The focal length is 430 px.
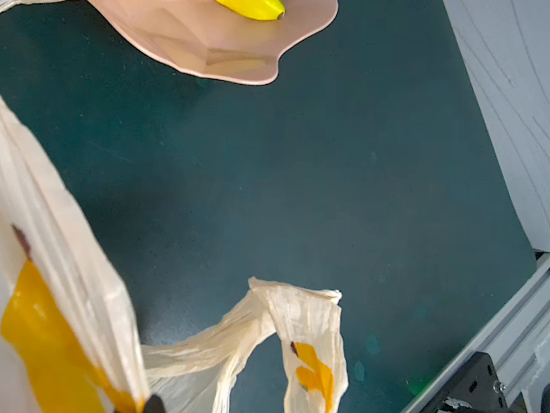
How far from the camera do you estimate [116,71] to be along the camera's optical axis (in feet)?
0.95

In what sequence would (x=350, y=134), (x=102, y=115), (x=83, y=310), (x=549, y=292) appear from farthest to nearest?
(x=549, y=292), (x=350, y=134), (x=102, y=115), (x=83, y=310)

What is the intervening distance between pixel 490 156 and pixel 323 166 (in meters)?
0.29

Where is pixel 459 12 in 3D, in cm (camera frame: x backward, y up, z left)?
(-63.7, 23.3, -21.9)

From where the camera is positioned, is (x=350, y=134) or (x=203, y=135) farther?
(x=350, y=134)

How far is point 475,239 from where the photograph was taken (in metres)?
0.59

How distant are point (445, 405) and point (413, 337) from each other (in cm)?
6.5

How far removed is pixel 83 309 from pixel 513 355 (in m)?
0.62

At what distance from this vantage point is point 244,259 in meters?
0.35

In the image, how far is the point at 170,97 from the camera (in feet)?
1.05

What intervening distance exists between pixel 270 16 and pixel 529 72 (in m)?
0.40

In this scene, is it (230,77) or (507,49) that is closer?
(230,77)

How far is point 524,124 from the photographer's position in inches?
25.44

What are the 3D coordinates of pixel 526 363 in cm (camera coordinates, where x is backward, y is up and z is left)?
(-62.1, -16.9, -27.1)

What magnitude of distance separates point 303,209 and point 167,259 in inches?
5.71

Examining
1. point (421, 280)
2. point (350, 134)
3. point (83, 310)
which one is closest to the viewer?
point (83, 310)

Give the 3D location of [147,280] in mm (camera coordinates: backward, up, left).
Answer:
(-294, -49, 90)

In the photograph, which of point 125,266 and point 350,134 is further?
point 350,134

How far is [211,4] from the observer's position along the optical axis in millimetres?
340

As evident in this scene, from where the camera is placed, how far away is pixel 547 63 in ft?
2.01

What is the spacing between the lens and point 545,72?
2.024 feet

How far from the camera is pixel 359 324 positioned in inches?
17.29

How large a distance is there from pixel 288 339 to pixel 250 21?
0.27 m
